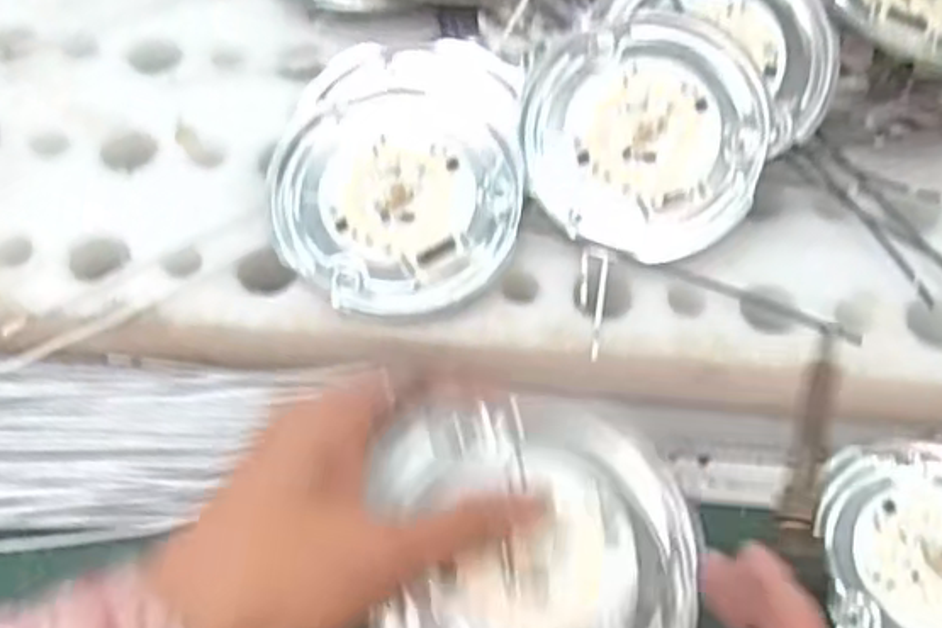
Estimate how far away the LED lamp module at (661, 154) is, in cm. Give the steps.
Opposite edges: (648, 12), (648, 266)
Real span ≈ 10.8 cm
Span in pixels = 266 - 12 = 254 px
Focal length ≈ 960 px
Distance from the camera = focal length * real span / span in pixels = 960 * 10.8 / 254 = 40.8 cm
